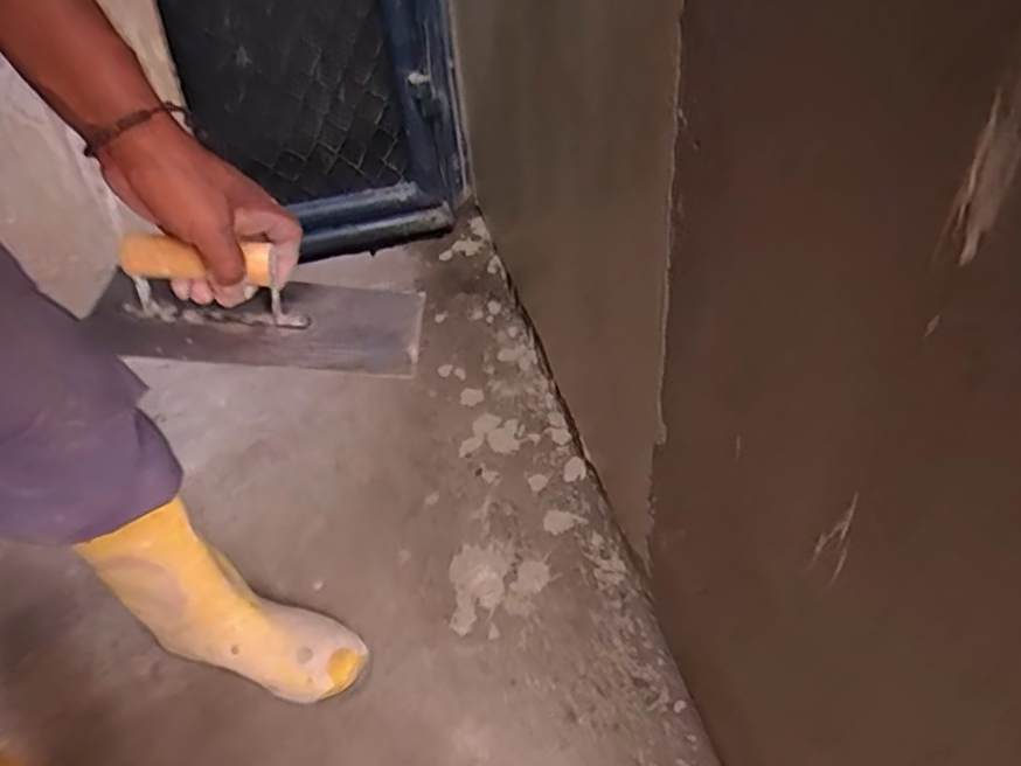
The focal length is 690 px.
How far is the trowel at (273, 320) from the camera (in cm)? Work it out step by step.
Opposite edges: (91, 312), (421, 336)
Physical size ~ 24.9 cm
Size in the image = sqrt((421 - 91)**2 + (336 - 312)**2) = 331 px
Distance = focal length * physical size / size in the image = 690 * 24.9 / 331 = 51.9 cm
